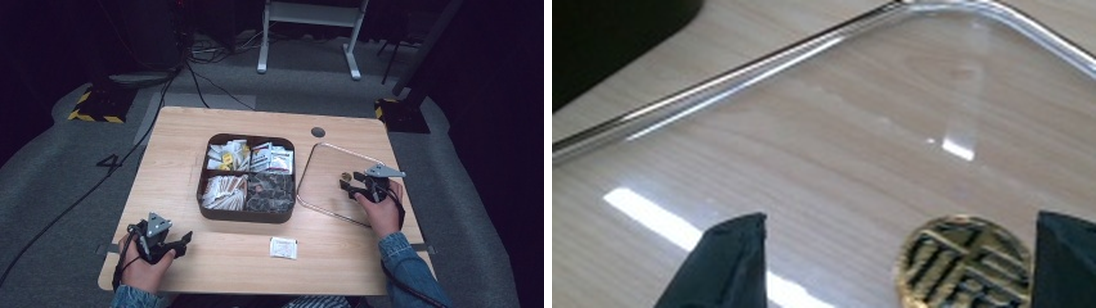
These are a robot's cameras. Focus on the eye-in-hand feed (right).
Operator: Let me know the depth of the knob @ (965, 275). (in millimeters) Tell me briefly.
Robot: It's roughly 130mm from the lens.
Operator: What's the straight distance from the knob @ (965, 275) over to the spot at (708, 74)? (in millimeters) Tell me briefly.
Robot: Approximately 139mm.
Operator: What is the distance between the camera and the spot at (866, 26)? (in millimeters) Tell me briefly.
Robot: 251mm or so.
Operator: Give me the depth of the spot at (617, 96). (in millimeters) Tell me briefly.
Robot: It's roughly 218mm from the lens.
